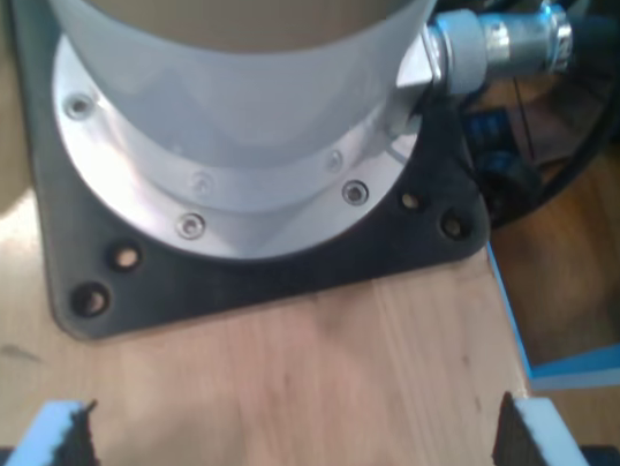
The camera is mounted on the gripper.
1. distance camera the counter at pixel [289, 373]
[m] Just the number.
0.230
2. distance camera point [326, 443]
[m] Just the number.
0.226
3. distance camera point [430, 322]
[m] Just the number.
0.239
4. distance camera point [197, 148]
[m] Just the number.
0.183
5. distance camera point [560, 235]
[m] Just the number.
1.119
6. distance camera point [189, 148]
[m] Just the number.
0.184
